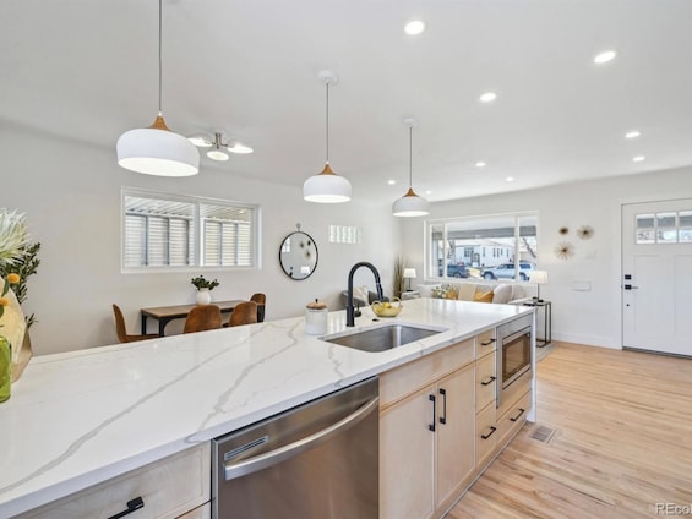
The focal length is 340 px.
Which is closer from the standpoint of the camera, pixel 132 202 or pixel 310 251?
pixel 132 202

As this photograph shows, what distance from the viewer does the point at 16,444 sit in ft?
2.40

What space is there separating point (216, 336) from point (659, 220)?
5.87m

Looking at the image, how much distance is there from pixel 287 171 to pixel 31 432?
13.6 feet

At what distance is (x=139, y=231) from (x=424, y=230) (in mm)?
5311

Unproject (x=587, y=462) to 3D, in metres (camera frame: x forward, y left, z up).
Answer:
(2.28, -1.58, -1.33)

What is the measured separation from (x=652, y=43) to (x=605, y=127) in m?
1.36

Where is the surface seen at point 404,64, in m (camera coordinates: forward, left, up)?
(2.13, -0.36, 1.21)

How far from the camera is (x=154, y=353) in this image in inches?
57.8

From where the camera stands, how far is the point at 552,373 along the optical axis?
13.1 ft

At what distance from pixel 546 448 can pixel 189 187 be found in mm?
4462

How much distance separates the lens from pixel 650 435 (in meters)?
2.61

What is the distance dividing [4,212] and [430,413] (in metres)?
1.72

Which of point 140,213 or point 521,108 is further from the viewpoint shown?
point 140,213

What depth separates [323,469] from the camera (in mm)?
1130

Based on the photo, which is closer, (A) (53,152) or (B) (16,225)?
(B) (16,225)

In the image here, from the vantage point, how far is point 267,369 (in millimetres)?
1264

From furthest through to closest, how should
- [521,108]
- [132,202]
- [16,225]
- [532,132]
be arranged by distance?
[132,202] > [532,132] > [521,108] > [16,225]

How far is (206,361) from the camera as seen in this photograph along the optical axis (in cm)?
135

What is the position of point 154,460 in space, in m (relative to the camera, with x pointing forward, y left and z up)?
(0.75, 0.42, -0.44)

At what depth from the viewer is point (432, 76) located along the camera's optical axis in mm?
2277

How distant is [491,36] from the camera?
74.0 inches

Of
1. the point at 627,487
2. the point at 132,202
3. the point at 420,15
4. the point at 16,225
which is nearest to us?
the point at 16,225
